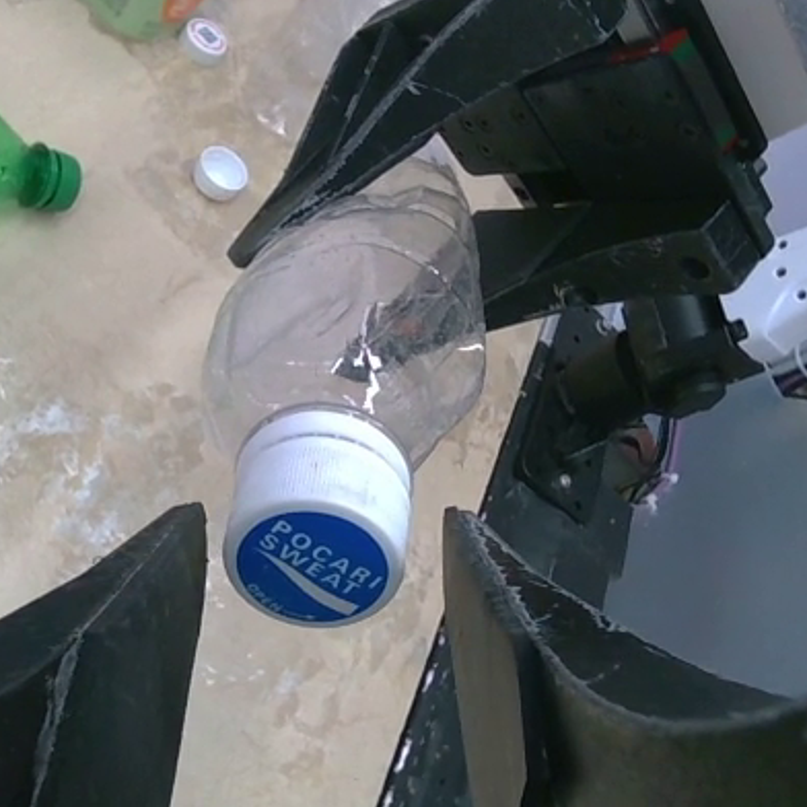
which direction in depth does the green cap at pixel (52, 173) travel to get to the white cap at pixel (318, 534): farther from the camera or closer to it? closer
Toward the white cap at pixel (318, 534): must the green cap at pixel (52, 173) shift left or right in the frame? right
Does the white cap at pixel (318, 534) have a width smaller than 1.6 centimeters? no
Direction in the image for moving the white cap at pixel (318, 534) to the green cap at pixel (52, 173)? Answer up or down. up
